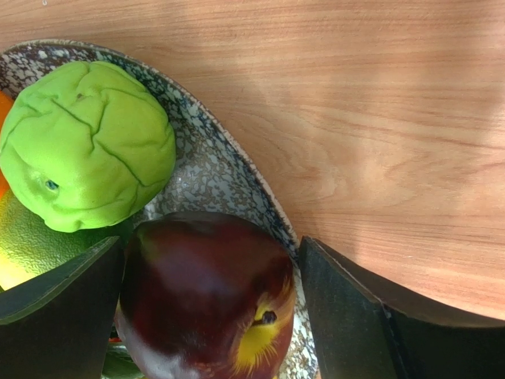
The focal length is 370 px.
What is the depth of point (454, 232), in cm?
14.3
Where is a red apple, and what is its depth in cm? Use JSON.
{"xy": [204, 320], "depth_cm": 11.9}
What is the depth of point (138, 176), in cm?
13.9
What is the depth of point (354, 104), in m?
0.140
